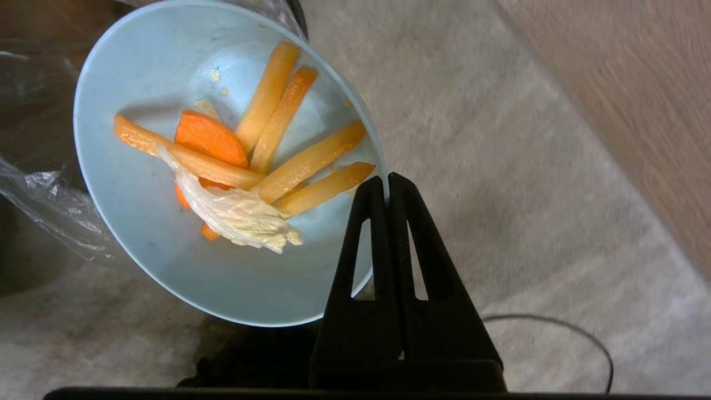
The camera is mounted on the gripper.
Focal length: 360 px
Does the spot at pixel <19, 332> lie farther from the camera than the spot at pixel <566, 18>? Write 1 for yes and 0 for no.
1
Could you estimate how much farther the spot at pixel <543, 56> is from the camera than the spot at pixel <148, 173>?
~35.1 cm
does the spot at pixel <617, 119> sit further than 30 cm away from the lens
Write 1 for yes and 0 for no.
1
